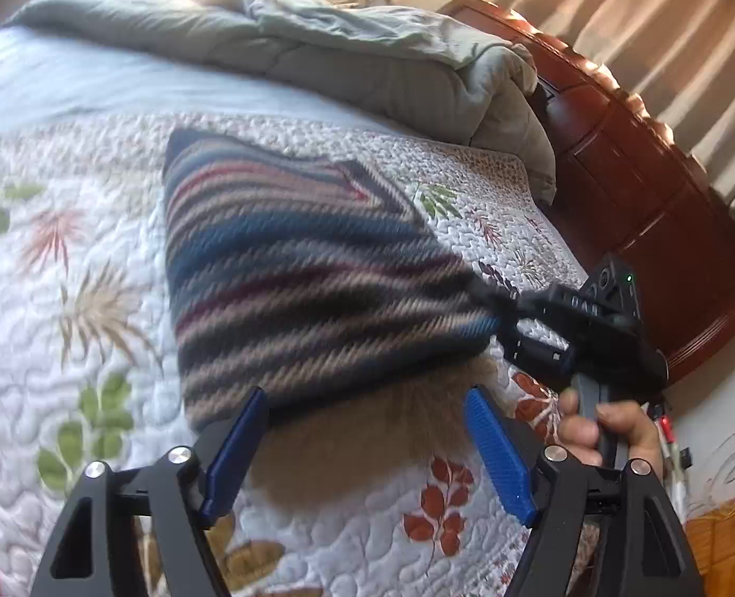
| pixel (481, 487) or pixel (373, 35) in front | pixel (481, 487) |
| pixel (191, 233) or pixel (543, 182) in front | pixel (191, 233) |
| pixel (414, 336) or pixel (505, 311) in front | pixel (414, 336) |
